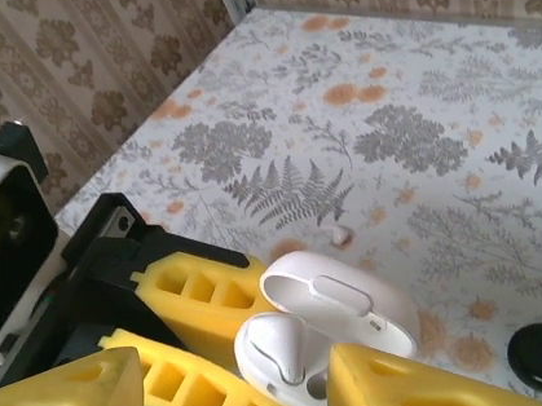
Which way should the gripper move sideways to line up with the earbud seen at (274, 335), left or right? right
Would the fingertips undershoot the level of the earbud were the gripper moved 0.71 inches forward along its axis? yes
